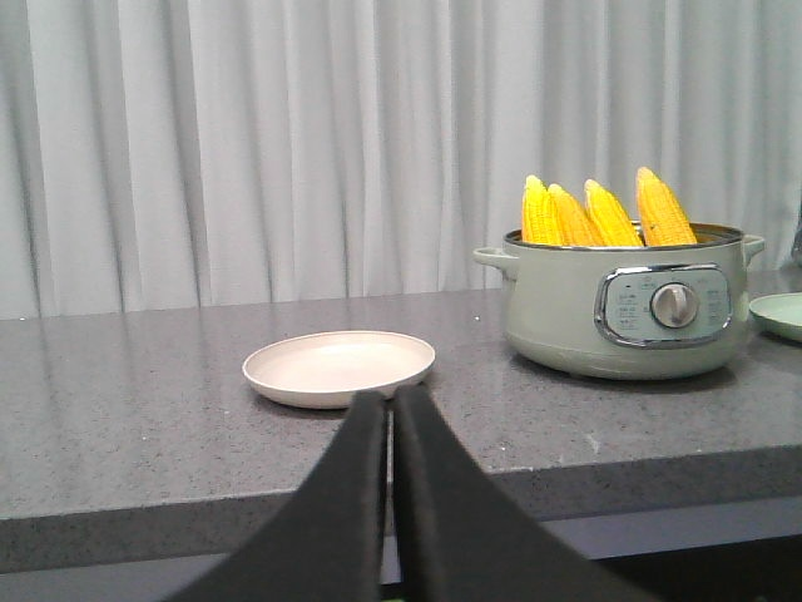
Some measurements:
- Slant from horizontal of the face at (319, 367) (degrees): 3 deg
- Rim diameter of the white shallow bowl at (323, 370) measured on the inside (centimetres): 18.5cm
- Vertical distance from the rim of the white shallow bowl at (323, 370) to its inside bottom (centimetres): 2.0cm
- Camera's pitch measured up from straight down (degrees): 77 deg
